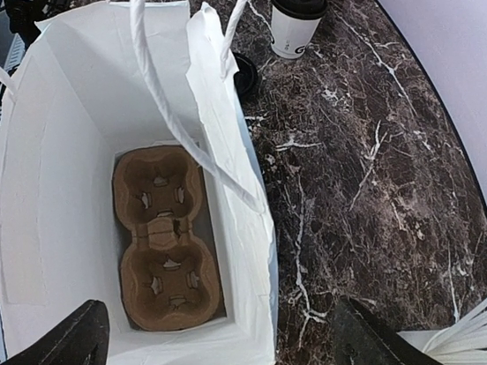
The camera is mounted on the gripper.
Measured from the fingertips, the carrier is 10 in away.
